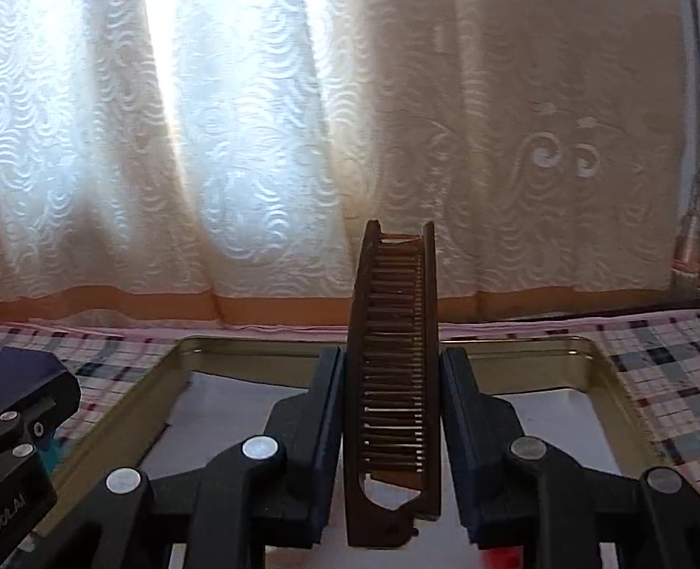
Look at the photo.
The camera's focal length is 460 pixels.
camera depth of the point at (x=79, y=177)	434 mm
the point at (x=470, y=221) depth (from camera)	377 mm
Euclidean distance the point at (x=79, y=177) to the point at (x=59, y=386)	371 mm
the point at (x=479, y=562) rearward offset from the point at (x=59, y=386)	25 mm
